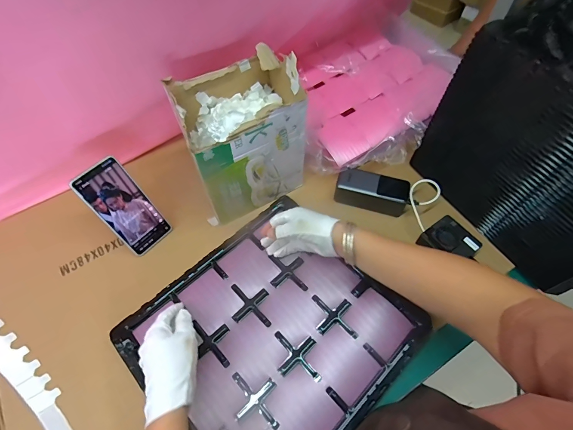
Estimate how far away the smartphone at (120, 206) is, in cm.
55.1
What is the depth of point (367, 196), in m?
0.60
